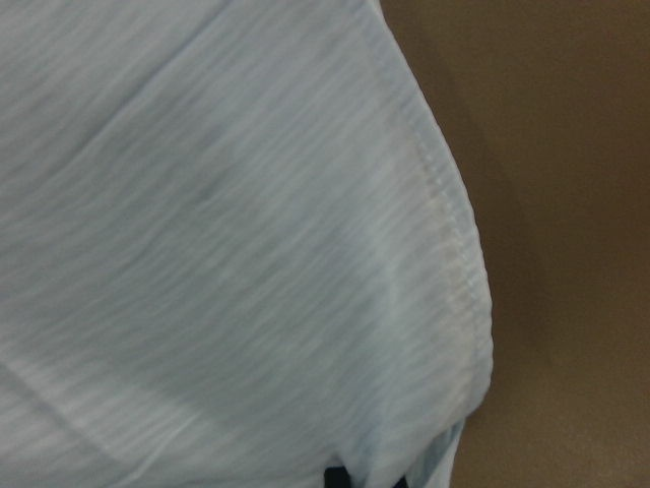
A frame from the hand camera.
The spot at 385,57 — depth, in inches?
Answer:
Roughly 5.7 in from the viewpoint.
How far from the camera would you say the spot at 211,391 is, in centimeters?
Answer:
Roughly 14.7 cm from the viewpoint.
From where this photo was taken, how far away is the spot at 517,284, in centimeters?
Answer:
Its depth is about 15.1 cm.
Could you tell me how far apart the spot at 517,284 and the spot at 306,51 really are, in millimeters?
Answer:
Around 99 mm.
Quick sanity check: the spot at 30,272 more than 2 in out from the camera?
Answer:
yes
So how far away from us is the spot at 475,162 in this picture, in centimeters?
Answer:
I'd say 14.9 cm.
